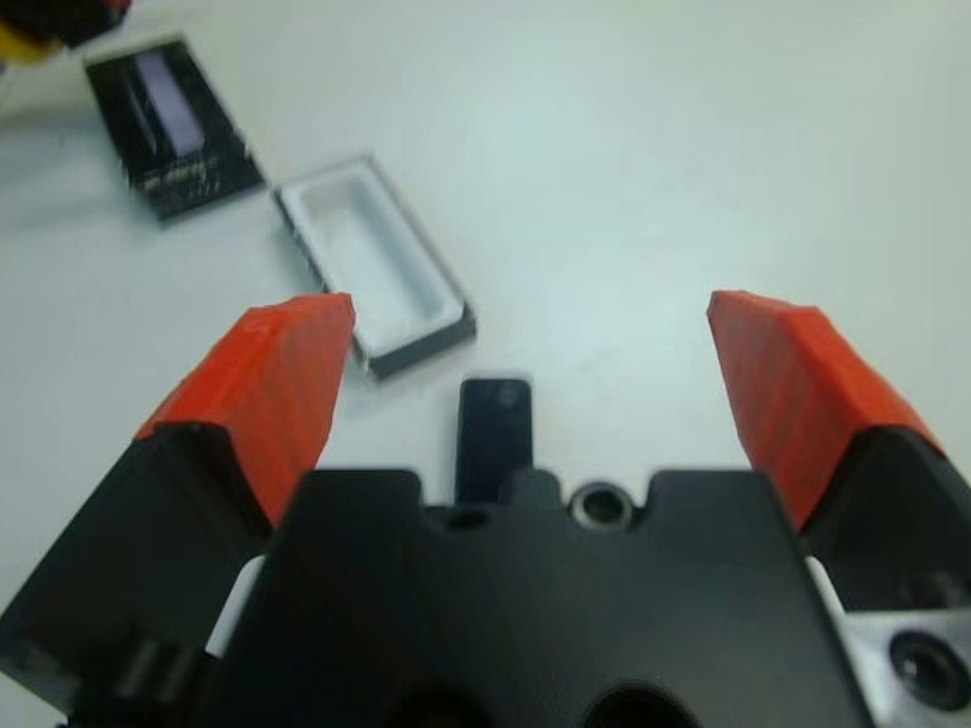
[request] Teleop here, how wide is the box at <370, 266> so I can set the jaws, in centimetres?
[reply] 4.6 cm
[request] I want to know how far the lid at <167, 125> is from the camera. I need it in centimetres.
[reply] 23.7 cm
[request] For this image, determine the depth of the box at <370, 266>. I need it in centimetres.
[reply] 23.2 cm
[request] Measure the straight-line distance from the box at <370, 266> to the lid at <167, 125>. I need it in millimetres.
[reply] 119 mm
